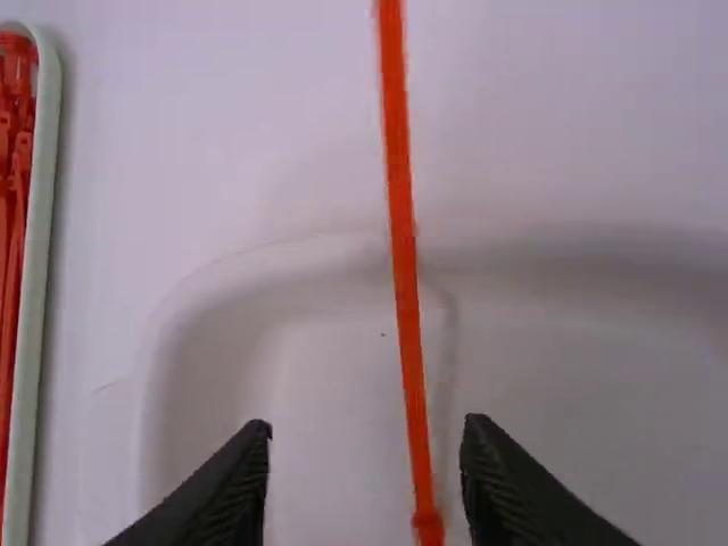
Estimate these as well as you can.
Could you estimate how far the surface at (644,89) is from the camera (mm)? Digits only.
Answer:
131
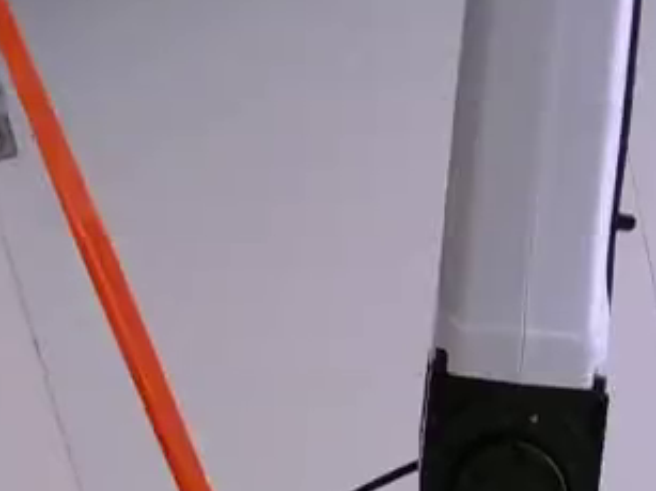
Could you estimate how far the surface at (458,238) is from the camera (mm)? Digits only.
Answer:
278
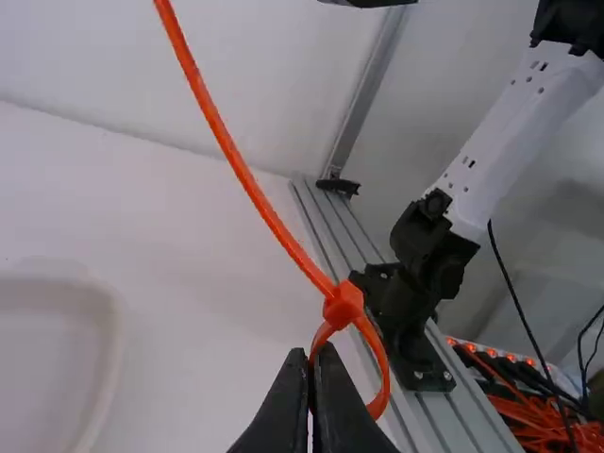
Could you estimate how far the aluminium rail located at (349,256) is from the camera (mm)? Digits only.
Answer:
621
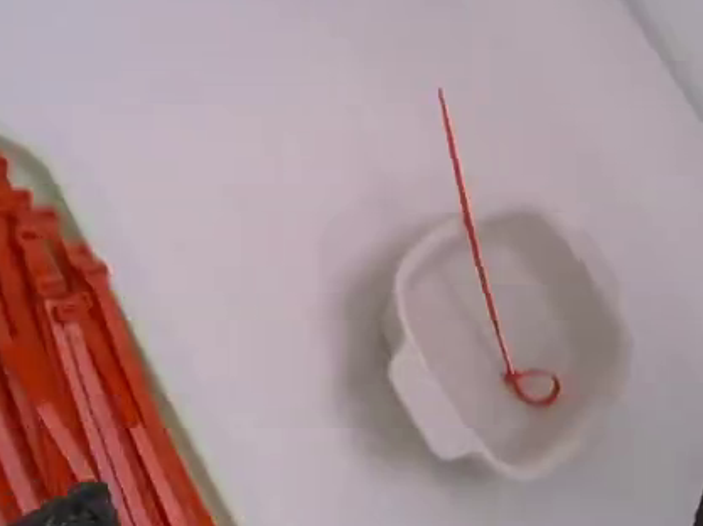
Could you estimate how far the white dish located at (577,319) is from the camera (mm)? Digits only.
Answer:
455
